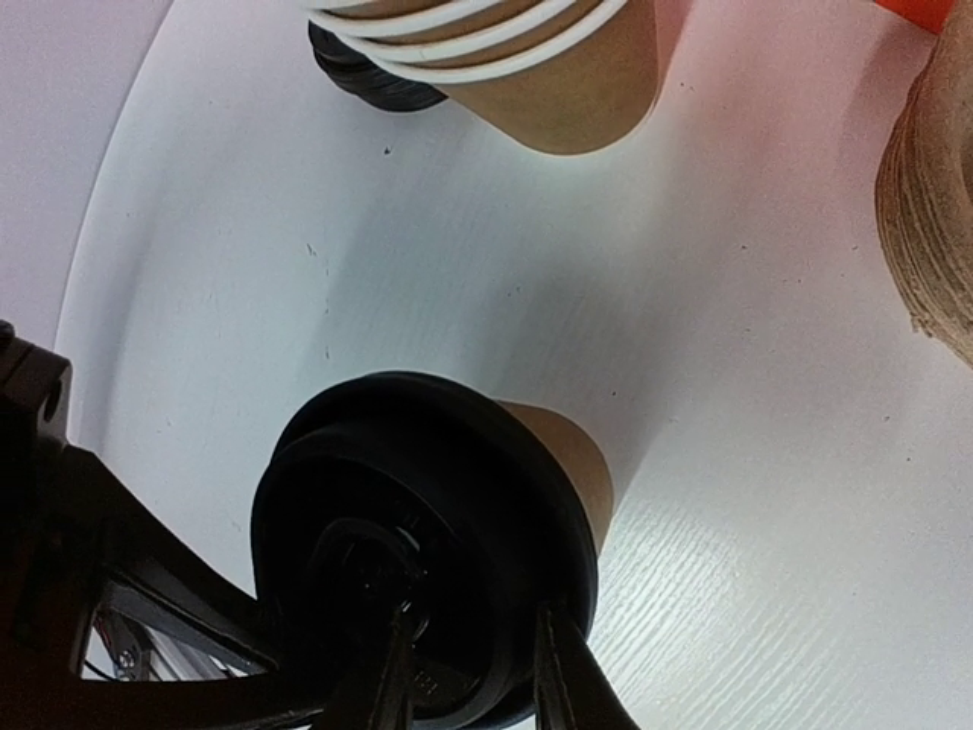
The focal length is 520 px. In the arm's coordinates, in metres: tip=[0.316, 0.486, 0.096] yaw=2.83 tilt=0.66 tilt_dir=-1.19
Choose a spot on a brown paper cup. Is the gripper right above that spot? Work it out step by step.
Brown paper cup: at (572, 105)
Where the gripper would land: (472, 632)
Offset right in the picture ~ 0.011 m
Offset up in the picture ~ 0.125 m
Picture right, in the arm's axes = (cos(yaw), sin(yaw)) = (cos(2.83), sin(2.83)) = (-0.952, 0.307)
Picture up, in the arm's axes = (-sin(yaw), cos(yaw)) = (-0.307, -0.952)
Move = offset right * picture right + offset up * picture up = 0.011 * (-0.952, 0.307) + 0.125 * (-0.307, -0.952) = (-0.049, -0.116) m
Goal = tip + move = (0.316, 0.486) + (-0.049, -0.116) = (0.267, 0.370) m
Length of the move = sqrt((-0.049)**2 + (-0.116)**2) = 0.126 m
Lined up (within 0.02 m)? 0.126 >= 0.02, so no
